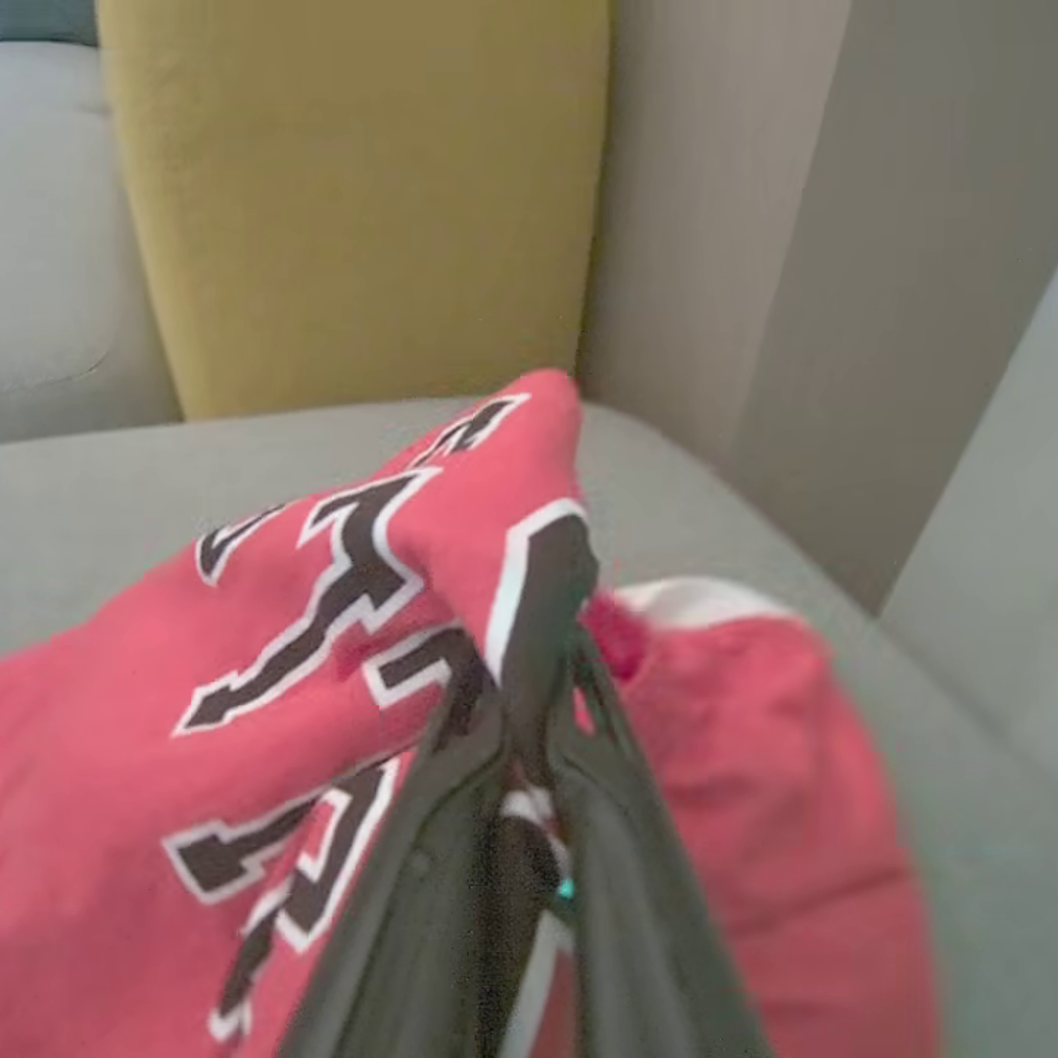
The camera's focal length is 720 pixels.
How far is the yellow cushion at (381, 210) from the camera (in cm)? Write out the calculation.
True span ≈ 30.3 cm
Endpoints: (131, 210), (598, 210)
Span in the image = 598 - 131 = 467 px
Distance from the camera = focal length · true span / span in the image = 720 · 30.3 / 467 = 46.7 cm
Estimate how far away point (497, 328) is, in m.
0.53
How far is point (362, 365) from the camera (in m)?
0.50
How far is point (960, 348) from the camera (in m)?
0.49
